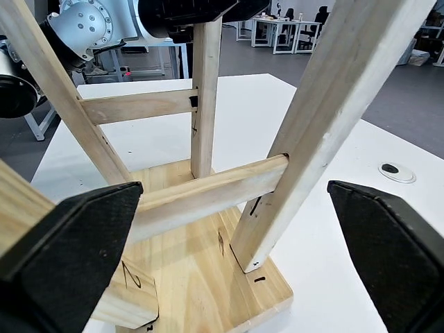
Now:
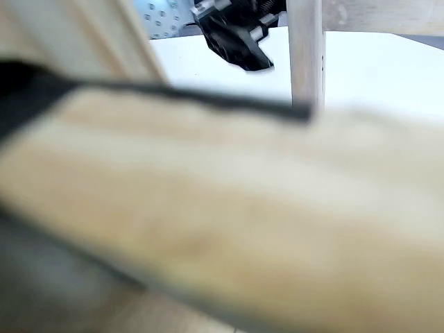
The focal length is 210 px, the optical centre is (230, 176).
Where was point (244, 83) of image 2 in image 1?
[176, 136]
